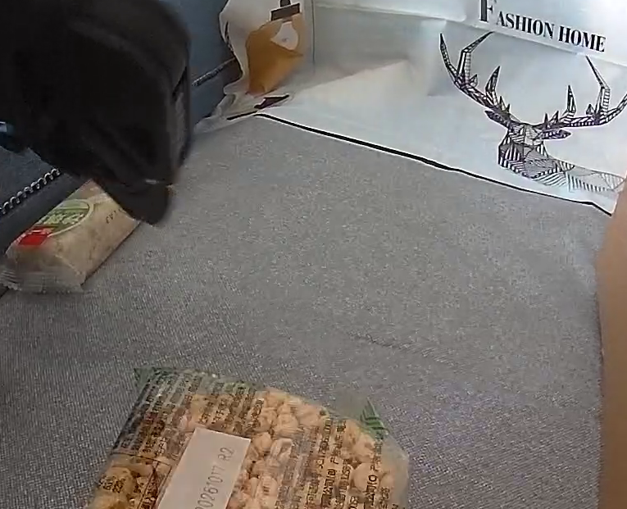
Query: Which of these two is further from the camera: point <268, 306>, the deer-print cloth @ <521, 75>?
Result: The deer-print cloth @ <521, 75>.
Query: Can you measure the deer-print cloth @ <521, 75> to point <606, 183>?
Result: Around 15.0 cm.
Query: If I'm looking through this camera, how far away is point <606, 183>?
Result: Around 45.8 cm.
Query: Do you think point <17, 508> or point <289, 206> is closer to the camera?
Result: Point <17, 508>.
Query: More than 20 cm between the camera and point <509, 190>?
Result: Yes.
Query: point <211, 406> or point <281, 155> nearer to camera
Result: Point <211, 406>.
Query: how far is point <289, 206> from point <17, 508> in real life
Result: Around 24.3 cm.
